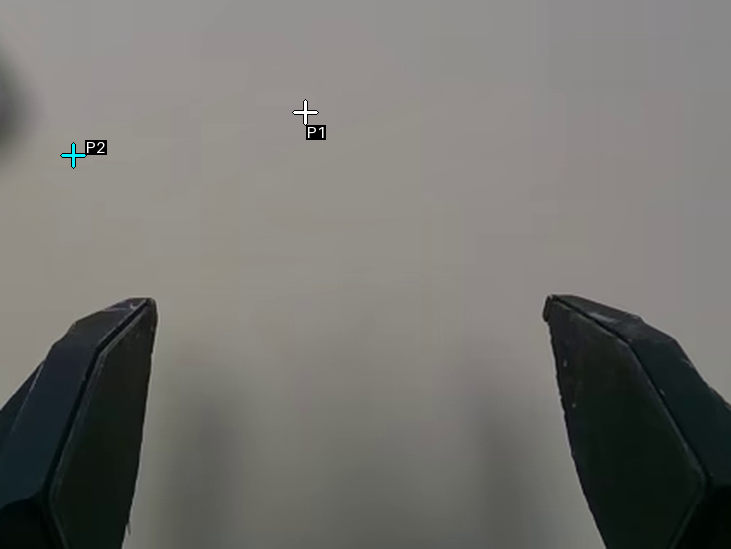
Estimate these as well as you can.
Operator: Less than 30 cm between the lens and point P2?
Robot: yes
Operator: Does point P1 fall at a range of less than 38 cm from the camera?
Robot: yes
